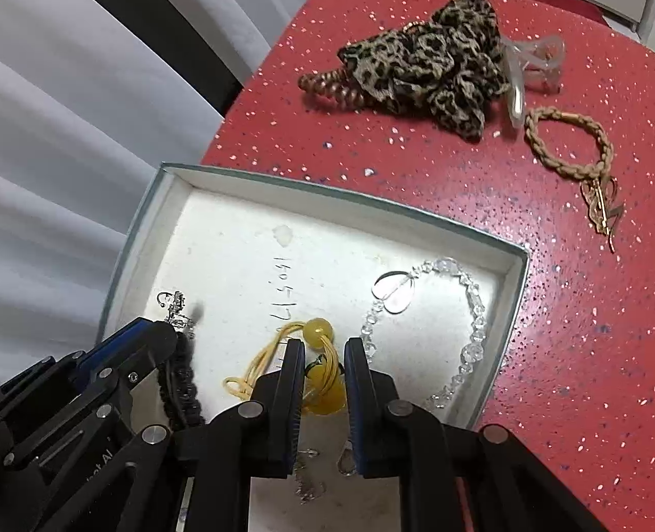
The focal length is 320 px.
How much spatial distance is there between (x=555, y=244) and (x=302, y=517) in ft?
0.63

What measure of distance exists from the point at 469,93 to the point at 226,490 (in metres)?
0.18

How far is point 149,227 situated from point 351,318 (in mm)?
143

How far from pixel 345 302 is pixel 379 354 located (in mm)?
29

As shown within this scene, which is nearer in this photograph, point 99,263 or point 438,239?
point 438,239

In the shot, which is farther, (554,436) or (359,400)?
(554,436)

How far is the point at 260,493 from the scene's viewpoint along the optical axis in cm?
13.8

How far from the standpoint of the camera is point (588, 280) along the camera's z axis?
11.8 cm

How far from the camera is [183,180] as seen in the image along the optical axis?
195 millimetres

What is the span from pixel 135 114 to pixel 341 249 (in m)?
0.31

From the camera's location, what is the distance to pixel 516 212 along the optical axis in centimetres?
13.8

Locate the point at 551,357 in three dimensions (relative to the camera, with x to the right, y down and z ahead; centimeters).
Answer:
(10.6, 4.2, 11.7)

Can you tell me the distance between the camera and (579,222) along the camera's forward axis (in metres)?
0.12

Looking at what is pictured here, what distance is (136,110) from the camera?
28.6cm

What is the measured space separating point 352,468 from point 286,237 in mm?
125

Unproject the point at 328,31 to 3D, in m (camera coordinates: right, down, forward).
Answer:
(0.002, -0.201, 0.216)

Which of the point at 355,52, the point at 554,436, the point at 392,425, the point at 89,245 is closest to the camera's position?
the point at 392,425

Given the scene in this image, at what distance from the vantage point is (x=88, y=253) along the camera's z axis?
28.2 centimetres

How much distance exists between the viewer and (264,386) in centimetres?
8.9

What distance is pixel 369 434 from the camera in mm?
69

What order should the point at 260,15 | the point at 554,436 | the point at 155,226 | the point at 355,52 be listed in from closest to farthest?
the point at 554,436
the point at 355,52
the point at 155,226
the point at 260,15

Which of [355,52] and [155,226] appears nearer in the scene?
[355,52]

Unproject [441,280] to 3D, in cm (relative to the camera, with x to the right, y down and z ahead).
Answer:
(5.3, 0.7, 14.0)
